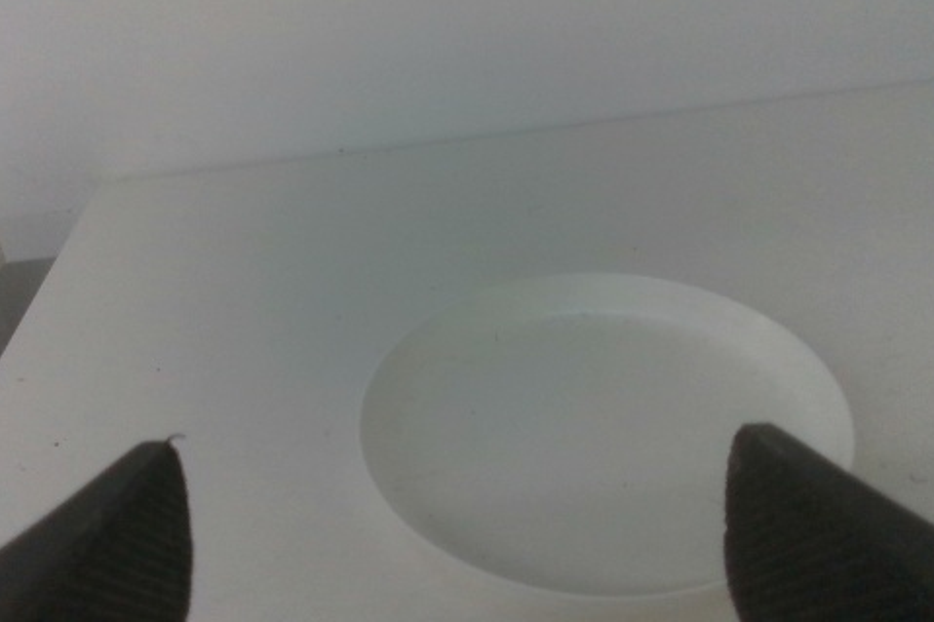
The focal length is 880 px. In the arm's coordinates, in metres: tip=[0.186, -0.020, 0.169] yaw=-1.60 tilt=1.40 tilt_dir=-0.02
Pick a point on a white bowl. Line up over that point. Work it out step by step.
White bowl: pixel (605, 429)
Where the gripper would land: below the image
Error right in the image ≈ 0.054 m
Error up in the image ≈ 0.178 m
Image right, in the arm's axes = (cos(yaw), sin(yaw)) = (cos(-1.60), sin(-1.60)) = (-0.029, -1.000)
Image up, in the arm's axes = (-sin(yaw), cos(yaw)) = (1.000, -0.029)
Move = error right * image right + error up * image up = 0.054 * (-0.029, -1.000) + 0.178 * (1.000, -0.029) = (0.176, -0.059) m
Target = tip + move = (0.186, -0.020) + (0.176, -0.059) = (0.362, -0.079) m
Length of the move = sqrt(0.176^2 + (-0.059)^2) = 0.186 m
Lined up already (within 0.02 m)? 0.186 >= 0.02, so no
